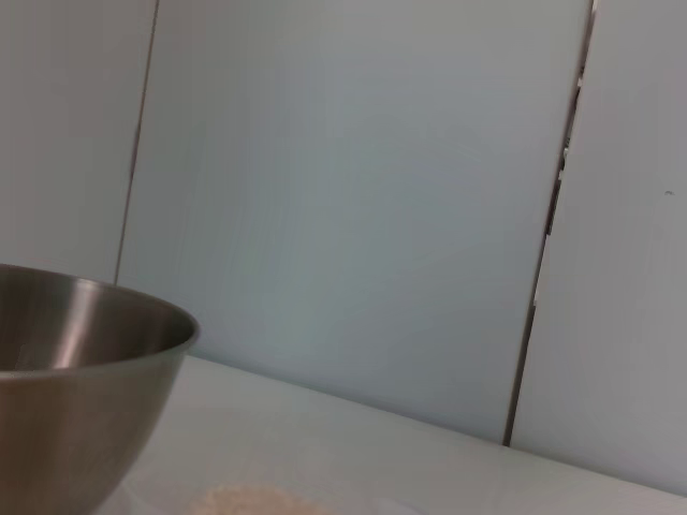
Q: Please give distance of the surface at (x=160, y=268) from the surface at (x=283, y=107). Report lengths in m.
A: 0.20 m
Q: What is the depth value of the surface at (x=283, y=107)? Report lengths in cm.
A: About 59 cm from the camera.
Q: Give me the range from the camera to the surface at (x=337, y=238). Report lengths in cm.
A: 58 cm from the camera.
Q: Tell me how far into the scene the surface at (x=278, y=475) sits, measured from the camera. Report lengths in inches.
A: It's about 15 in away.
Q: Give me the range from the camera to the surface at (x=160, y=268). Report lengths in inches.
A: The camera is 26 in from the surface at (x=160, y=268).
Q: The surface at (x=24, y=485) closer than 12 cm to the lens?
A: no
